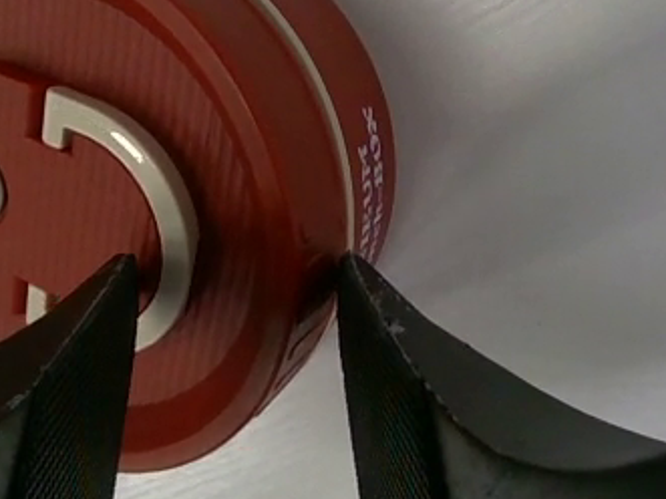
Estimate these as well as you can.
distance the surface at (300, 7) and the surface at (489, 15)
4.3 centimetres
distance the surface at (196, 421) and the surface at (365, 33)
9.3 centimetres
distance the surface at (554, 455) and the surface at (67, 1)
11.5 centimetres
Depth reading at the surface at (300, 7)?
15.3 centimetres
